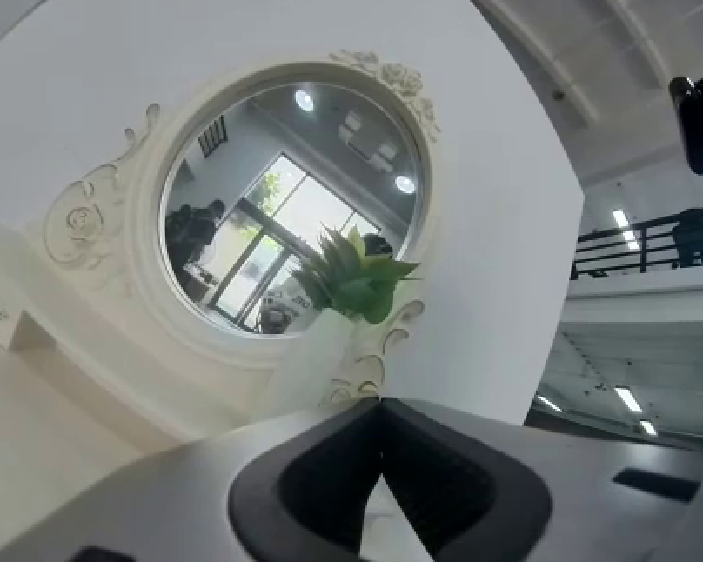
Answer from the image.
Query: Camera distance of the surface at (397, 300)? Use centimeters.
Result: About 46.1 cm.
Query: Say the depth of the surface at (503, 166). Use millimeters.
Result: The surface at (503, 166) sits about 628 mm away.
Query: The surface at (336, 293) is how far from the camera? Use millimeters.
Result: About 341 mm from the camera.
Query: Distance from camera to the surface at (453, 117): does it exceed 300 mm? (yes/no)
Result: Yes
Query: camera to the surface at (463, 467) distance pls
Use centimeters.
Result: Estimated at 6.2 cm.
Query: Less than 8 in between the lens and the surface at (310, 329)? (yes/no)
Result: No
